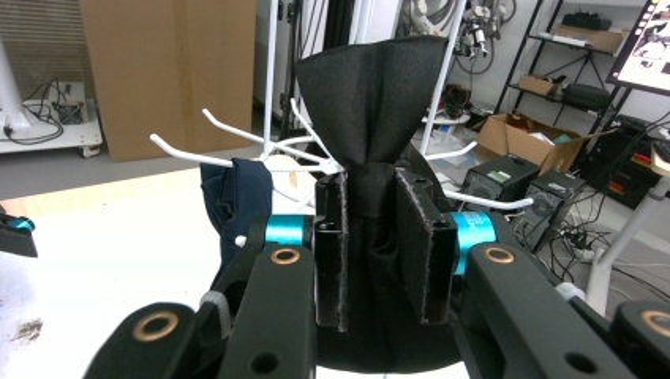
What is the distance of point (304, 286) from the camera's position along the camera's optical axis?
61 millimetres

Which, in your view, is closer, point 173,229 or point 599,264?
point 173,229

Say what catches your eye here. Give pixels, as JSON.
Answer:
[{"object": "white wire hanging rack", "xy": [240, 131]}]

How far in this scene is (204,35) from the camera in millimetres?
1727

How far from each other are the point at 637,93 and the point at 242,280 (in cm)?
306.2

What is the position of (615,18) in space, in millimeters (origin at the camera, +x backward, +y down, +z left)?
(-2320, -1161, -1905)

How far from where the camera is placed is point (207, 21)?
1.70m

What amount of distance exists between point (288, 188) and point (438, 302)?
508mm

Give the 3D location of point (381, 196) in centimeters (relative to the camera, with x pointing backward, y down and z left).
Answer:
(-8.9, 0.2, -1.2)

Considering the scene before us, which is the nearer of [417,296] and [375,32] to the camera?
[417,296]

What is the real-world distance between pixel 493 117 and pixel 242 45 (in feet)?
5.71

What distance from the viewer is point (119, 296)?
0.34 meters

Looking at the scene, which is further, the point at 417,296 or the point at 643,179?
the point at 643,179

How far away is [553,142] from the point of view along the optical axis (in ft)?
7.10

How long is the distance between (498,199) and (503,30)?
211.5cm

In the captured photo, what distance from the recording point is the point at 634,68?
1.18 meters

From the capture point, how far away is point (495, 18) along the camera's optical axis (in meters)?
2.74

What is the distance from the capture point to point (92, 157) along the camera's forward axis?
179.4cm
